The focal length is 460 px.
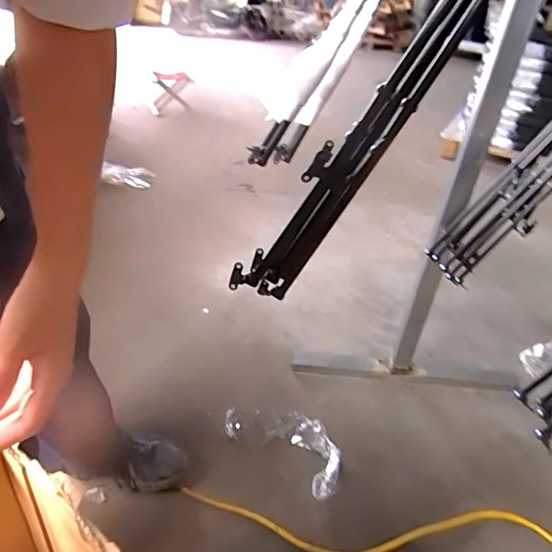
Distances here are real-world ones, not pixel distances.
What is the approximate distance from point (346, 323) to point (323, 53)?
0.896 meters

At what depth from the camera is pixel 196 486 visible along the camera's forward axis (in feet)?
3.025

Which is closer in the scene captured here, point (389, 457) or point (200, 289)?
point (389, 457)

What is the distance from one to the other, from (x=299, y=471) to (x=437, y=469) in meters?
0.303

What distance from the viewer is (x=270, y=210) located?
6.746ft

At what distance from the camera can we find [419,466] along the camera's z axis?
100.4cm

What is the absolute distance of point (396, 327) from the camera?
1.361 meters

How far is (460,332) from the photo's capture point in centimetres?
136.6

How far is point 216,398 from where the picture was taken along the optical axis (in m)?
1.139

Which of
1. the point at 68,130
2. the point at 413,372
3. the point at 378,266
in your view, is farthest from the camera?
the point at 378,266

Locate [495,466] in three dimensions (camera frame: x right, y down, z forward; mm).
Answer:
(487, 422, 1018)

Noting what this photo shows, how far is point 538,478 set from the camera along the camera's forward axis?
0.982m

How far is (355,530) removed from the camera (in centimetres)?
88.1

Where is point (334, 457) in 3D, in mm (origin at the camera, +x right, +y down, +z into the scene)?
(130, 404, 1018)

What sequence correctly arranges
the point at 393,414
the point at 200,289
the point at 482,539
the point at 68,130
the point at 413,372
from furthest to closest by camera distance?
the point at 200,289 → the point at 413,372 → the point at 393,414 → the point at 482,539 → the point at 68,130

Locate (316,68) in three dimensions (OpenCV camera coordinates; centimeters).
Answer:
(6.3, -32.1, 70.9)

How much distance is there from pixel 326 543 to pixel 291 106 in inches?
30.78

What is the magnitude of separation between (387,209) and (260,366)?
1.159m

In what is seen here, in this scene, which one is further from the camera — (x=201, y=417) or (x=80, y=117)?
(x=201, y=417)

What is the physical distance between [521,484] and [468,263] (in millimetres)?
486

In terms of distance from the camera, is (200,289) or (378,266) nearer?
(200,289)

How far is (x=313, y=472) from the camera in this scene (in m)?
0.995

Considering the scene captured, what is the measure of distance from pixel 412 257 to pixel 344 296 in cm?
40.4
